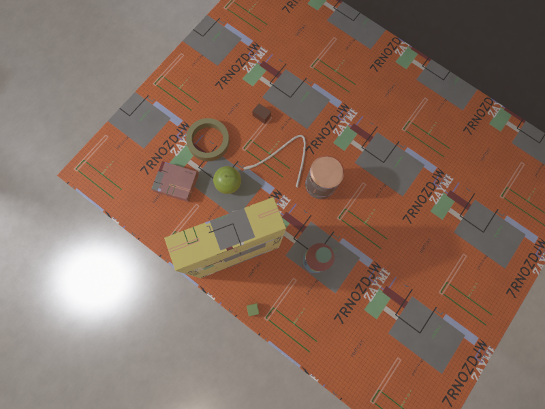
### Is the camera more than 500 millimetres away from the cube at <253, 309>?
Yep.

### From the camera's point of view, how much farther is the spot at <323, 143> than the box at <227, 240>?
About 338 millimetres.

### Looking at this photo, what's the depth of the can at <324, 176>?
About 849 millimetres.

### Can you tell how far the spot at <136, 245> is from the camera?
About 1834 millimetres.

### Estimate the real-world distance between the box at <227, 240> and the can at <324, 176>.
About 300 millimetres.

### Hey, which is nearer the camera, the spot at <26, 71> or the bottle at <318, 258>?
The bottle at <318, 258>.

